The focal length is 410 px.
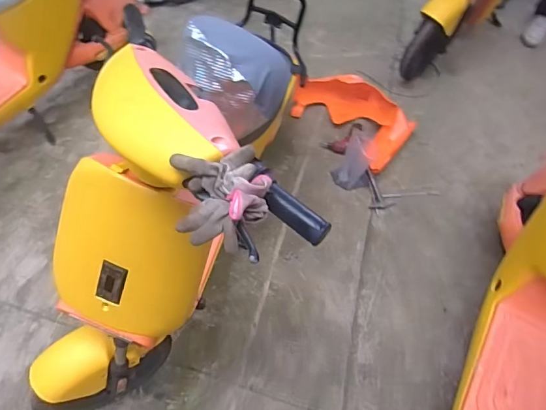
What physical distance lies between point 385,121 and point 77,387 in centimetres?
146.8

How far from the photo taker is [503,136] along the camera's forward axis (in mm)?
1795

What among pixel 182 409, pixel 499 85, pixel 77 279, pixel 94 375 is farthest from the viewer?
pixel 499 85

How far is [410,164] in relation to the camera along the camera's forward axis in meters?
1.743

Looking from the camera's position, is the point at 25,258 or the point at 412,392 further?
the point at 25,258

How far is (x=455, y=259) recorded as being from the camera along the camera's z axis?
1.505 meters

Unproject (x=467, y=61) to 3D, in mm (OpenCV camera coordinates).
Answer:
(878, -649, 1853)

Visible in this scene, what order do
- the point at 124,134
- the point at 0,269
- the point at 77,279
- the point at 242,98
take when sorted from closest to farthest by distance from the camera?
1. the point at 124,134
2. the point at 77,279
3. the point at 242,98
4. the point at 0,269

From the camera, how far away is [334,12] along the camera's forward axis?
93.27 inches

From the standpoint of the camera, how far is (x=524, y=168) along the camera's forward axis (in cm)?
176.8

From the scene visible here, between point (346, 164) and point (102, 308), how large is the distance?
1.121 m

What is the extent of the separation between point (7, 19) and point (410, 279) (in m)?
1.686

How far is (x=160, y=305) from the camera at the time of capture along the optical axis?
0.799 meters

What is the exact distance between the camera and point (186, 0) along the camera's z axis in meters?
2.227

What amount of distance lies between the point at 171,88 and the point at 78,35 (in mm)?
1343

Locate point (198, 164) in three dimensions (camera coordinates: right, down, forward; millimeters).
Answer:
(-94, -51, 514)

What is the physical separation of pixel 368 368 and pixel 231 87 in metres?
0.995

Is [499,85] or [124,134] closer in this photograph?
[124,134]

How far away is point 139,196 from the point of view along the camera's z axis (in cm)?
67.4

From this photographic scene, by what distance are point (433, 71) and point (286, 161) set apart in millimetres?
860

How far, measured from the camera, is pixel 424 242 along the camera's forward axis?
1.546m

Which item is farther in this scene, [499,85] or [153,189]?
[499,85]

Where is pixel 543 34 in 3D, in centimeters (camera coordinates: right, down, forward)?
(138.6, -87.0, 210.6)
